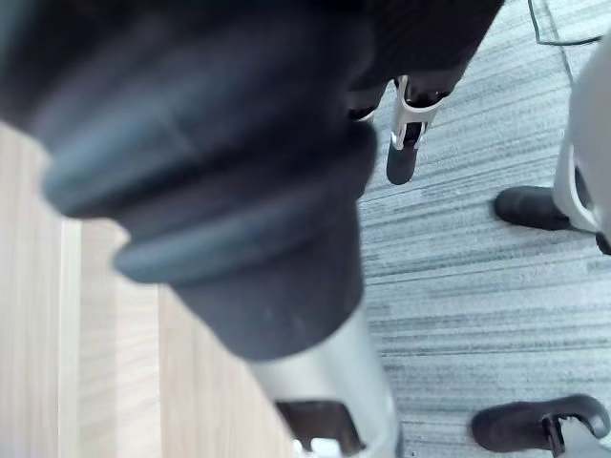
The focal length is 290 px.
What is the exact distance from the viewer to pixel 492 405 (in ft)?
1.589

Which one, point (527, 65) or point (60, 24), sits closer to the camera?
point (60, 24)

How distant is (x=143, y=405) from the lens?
2.109ft

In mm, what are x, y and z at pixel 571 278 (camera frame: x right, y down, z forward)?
(443, 62, 463)

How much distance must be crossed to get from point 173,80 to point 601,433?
685 millimetres

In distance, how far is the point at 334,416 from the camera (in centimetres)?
8.0

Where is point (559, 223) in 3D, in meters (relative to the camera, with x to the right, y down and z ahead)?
(0.424, -0.027, 0.464)

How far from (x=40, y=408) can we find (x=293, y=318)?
315 millimetres

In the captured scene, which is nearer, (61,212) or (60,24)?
(60,24)

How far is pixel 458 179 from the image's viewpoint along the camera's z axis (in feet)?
1.785

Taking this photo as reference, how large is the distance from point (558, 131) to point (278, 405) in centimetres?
65.6

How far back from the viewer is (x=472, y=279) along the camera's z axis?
0.518 meters

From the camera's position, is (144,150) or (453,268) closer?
(144,150)

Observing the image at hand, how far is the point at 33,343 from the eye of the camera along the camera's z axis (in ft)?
0.831

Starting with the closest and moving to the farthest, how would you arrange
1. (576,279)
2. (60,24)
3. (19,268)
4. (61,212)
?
(60,24)
(61,212)
(19,268)
(576,279)

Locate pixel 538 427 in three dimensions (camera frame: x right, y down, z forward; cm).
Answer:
(37.9, 29.6, 44.5)

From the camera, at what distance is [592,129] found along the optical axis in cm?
17.6

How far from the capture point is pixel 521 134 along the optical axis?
512 mm

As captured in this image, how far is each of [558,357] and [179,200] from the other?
0.631 meters

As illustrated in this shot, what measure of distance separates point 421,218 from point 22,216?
585 mm

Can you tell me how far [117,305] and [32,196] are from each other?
0.417 meters

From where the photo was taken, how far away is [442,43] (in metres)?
0.067

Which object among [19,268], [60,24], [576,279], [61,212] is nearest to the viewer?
[60,24]
